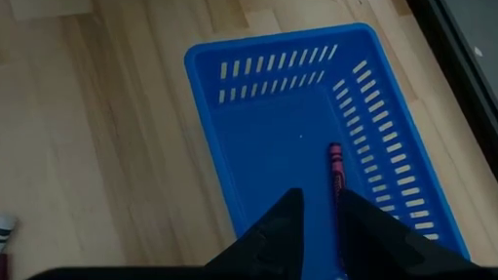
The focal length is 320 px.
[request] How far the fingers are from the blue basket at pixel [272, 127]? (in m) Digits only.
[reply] 0.113
